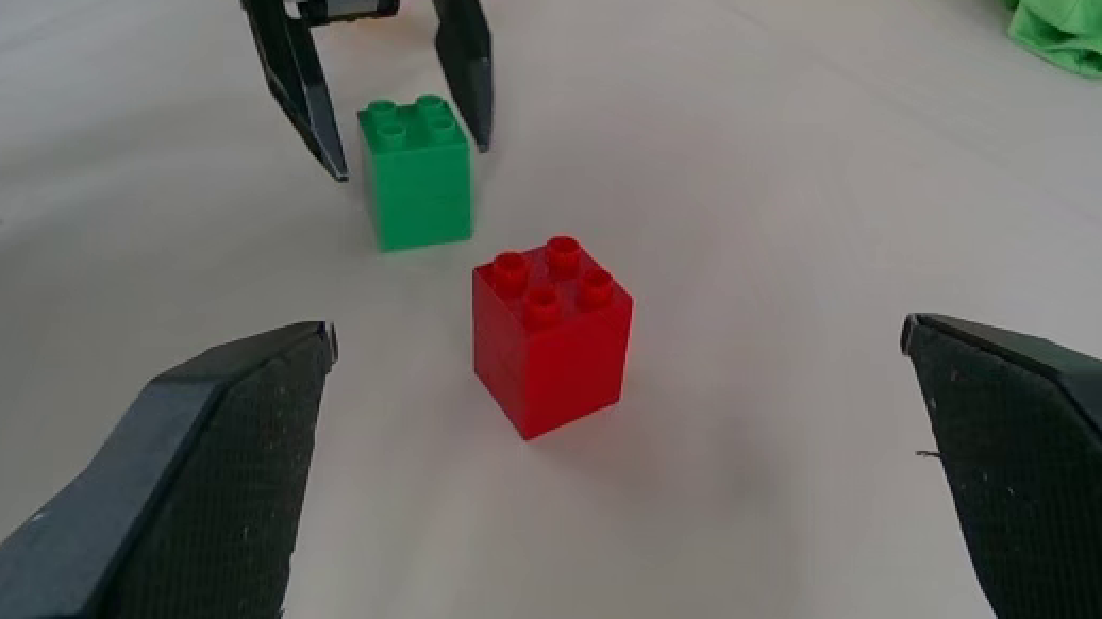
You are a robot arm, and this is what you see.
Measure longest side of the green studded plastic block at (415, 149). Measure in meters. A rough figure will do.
About 0.05 m, I think.
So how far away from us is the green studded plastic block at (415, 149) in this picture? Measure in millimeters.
The green studded plastic block at (415, 149) sits about 265 mm away.
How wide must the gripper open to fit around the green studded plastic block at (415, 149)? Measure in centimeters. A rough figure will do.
I'd say 3 cm.
